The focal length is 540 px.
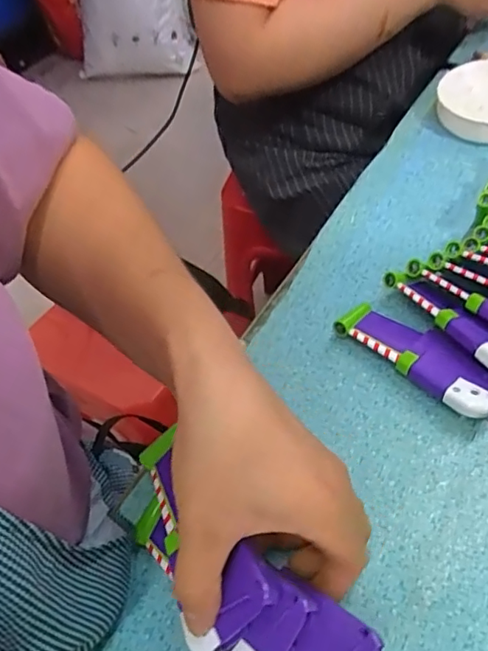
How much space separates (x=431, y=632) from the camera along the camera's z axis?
0.807 feet

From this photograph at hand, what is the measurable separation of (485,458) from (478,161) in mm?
313

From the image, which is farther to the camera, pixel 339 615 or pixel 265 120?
pixel 265 120

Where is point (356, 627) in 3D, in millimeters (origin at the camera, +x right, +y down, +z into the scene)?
(52, 141, 229)

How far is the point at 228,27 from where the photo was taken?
60.4cm

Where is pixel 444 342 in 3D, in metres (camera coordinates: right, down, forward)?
(0.136, 0.012, 0.354)

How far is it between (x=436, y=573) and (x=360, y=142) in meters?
0.62

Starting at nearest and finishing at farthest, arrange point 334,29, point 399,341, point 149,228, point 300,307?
point 149,228
point 399,341
point 300,307
point 334,29

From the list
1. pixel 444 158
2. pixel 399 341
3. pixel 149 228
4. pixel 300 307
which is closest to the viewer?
pixel 149 228

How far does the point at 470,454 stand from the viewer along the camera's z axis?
0.31 meters

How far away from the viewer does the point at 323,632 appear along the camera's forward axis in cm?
23.2

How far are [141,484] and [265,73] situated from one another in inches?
18.95

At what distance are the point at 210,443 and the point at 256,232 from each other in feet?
2.49

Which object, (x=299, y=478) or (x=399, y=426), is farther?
(x=399, y=426)

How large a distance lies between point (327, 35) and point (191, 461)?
54.6cm

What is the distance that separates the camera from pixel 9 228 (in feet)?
0.97

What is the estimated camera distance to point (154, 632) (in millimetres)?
270

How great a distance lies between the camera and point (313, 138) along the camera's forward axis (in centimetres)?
76.4

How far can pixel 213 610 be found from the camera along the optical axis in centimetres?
22.7

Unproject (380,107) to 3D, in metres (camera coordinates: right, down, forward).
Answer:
(0.180, -0.275, 0.739)

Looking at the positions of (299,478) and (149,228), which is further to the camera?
(149,228)

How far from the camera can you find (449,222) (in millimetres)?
461

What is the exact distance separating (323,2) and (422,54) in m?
0.19
